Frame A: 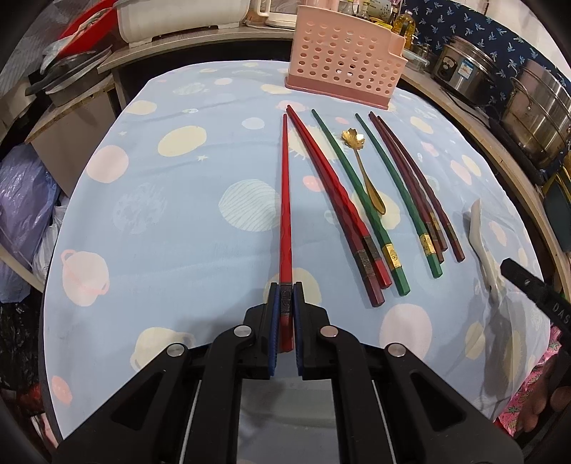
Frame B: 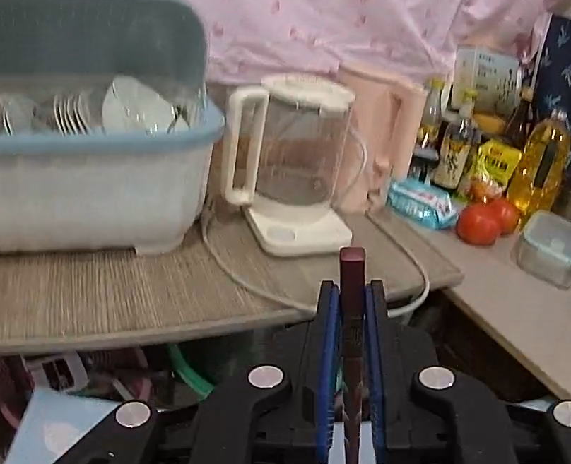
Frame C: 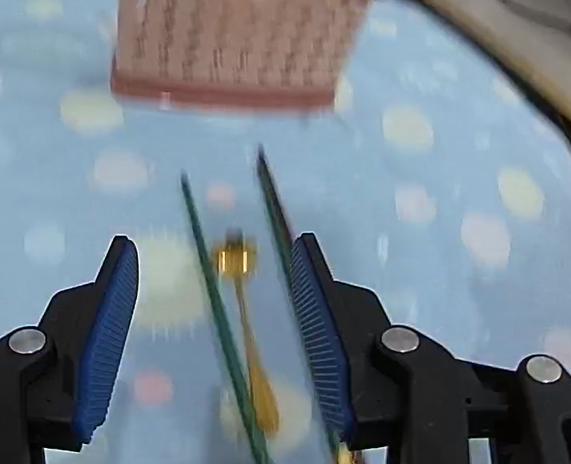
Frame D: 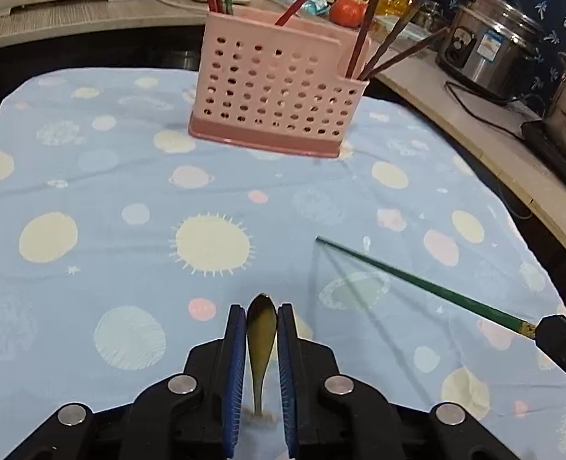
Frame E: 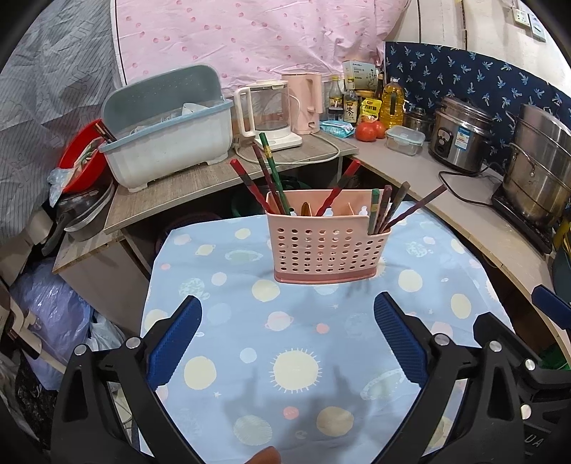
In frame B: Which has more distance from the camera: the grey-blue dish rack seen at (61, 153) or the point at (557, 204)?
The point at (557, 204), I'd say.

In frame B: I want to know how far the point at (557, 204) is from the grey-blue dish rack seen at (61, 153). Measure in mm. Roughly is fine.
That's roughly 979mm.

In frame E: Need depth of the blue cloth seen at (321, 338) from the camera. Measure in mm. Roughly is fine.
290mm or so.

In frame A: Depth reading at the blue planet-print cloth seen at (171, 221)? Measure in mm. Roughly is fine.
Somewhere near 141mm.

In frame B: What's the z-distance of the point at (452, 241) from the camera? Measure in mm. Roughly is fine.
The point at (452, 241) sits about 772mm away.

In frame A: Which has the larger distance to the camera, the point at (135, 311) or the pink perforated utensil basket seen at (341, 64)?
The pink perforated utensil basket seen at (341, 64) is further.

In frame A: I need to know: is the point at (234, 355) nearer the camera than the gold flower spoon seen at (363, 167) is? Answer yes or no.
yes

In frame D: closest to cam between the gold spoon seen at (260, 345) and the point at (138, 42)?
The gold spoon seen at (260, 345) sits closer.

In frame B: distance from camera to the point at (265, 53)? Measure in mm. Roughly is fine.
Its depth is about 720mm.

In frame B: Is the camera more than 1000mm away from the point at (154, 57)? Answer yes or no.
no

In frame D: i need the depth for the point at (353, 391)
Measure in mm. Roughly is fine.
75mm.

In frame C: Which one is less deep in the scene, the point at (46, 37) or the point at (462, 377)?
Pretty sure it's the point at (462, 377).

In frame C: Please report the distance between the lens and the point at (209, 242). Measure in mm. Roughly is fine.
The camera is 297mm from the point at (209, 242).

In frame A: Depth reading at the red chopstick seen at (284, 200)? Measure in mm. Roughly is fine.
I'd estimate 163mm.

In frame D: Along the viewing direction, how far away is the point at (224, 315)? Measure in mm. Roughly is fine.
About 249mm.

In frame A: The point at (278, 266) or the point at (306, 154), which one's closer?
The point at (278, 266) is nearer.

